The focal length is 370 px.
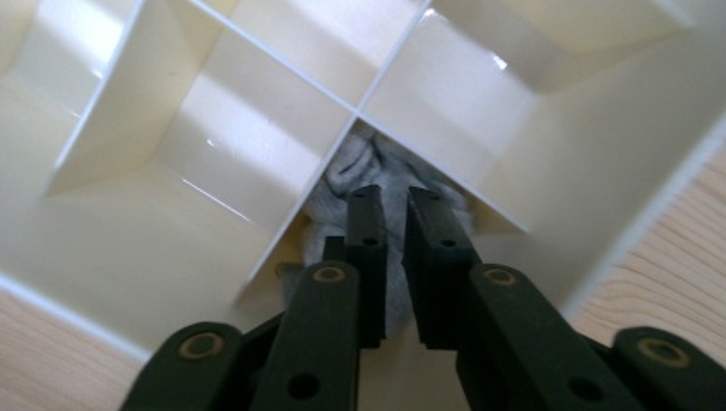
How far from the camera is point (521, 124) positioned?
0.140 m

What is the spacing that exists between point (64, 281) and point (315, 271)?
0.182 feet

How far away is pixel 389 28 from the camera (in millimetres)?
134

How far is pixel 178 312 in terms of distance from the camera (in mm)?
92

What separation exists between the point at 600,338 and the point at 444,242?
0.137m

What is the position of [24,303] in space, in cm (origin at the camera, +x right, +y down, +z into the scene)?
(-14.3, 4.2, 15.7)

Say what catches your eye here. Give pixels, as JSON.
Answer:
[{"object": "grey cloth", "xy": [377, 182]}]

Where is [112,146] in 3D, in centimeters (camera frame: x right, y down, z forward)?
(-7.6, -1.8, 11.2)

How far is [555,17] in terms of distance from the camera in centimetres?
12.4

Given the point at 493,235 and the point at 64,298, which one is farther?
the point at 493,235

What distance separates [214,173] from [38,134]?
0.180 feet

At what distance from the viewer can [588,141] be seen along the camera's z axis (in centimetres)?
10.2

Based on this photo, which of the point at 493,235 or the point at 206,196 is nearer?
the point at 493,235

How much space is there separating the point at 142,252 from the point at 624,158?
4.92 inches

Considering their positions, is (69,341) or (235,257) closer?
(235,257)

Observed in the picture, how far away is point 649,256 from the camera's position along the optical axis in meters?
0.158

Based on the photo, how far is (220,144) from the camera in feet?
0.465

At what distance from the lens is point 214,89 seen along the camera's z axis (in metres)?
0.137
